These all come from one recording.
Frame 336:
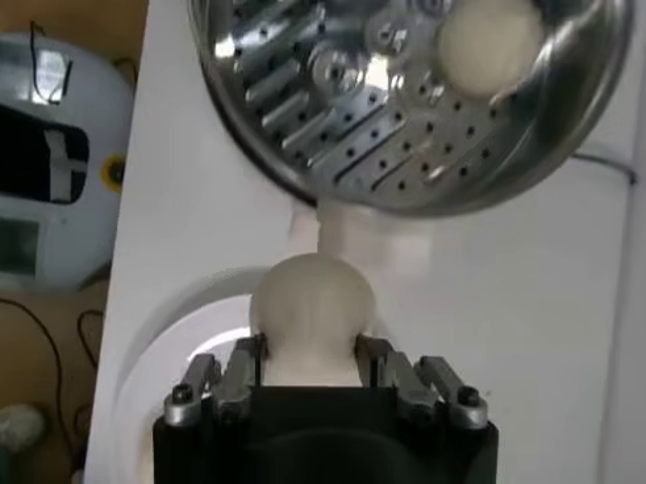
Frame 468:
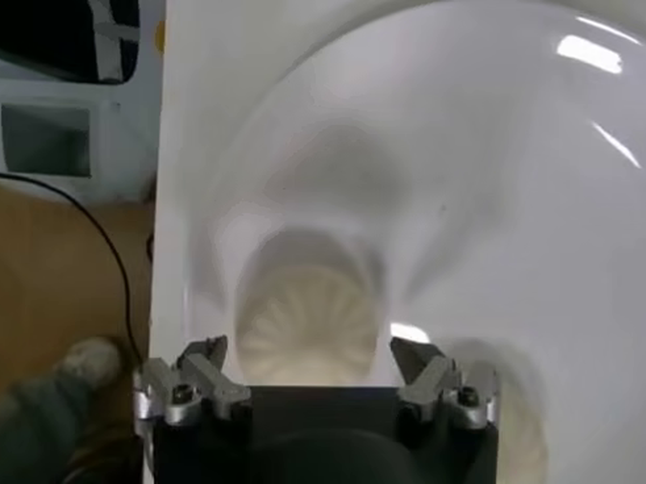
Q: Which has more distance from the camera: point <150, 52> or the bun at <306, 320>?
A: Point <150, 52>.
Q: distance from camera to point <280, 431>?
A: 13.8 cm.
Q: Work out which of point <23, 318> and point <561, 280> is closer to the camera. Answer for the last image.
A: Point <561, 280>.
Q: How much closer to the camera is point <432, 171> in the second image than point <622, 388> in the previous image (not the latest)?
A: 28.8 cm.
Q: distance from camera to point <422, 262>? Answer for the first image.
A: 50.6 cm.
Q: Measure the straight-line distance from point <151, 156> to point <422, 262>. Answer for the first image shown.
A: 32.5 cm.
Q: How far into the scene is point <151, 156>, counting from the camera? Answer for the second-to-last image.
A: 45.5 cm.
